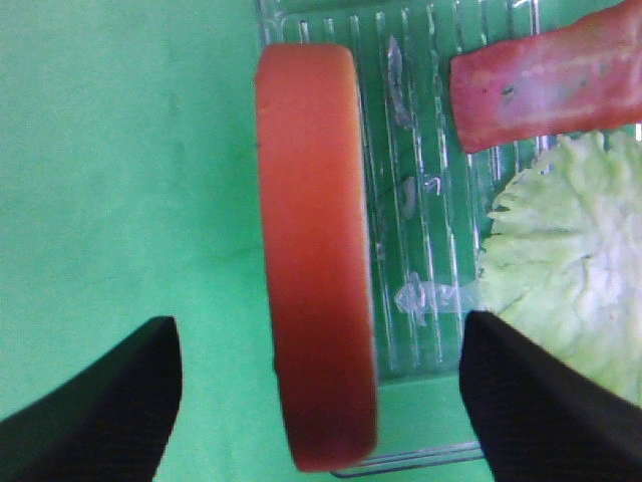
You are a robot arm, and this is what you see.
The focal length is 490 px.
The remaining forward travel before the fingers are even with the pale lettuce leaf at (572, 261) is 0.089 meters.
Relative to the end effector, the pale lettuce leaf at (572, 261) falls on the right.
